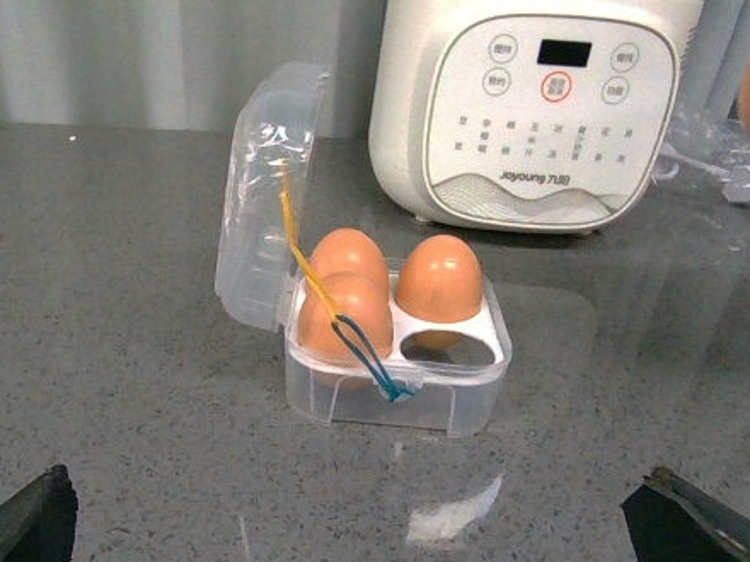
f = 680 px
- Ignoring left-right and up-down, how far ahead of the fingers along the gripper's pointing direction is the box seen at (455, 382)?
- approx. 16.5 centimetres
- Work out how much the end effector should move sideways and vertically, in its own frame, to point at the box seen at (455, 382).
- right by 6.1 centimetres, then down by 8.7 centimetres
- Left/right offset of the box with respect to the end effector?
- right by 6.1 centimetres
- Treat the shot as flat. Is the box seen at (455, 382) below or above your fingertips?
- above
